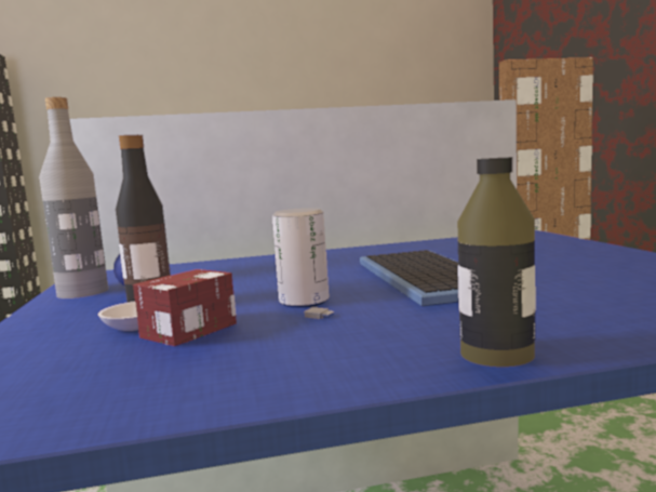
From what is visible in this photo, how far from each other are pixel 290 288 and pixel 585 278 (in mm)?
410

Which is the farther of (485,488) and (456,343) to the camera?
(485,488)

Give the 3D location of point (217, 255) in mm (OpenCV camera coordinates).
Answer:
(-243, 21, 1206)

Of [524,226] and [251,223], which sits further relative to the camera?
[251,223]

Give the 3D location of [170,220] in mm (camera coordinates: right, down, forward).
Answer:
(-338, -56, 1176)

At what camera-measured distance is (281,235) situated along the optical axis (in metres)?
0.688

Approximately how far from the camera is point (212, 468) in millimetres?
1271

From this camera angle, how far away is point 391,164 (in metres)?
1.256

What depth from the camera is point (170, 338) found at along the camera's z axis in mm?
578

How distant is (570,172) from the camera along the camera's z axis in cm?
252.8

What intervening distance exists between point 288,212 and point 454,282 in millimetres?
233

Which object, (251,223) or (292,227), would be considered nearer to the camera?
(292,227)

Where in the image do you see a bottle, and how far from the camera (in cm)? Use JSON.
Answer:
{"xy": [139, 220], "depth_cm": 69.9}

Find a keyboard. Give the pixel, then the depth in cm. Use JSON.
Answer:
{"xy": [418, 275], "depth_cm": 76.7}

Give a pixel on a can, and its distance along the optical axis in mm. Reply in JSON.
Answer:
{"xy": [300, 257], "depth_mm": 685}

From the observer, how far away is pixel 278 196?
1215mm

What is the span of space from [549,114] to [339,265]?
74.81 inches

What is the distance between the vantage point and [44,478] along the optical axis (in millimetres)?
370

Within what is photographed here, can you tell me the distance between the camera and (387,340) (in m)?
0.554

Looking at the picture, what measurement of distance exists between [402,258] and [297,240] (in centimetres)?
26.9
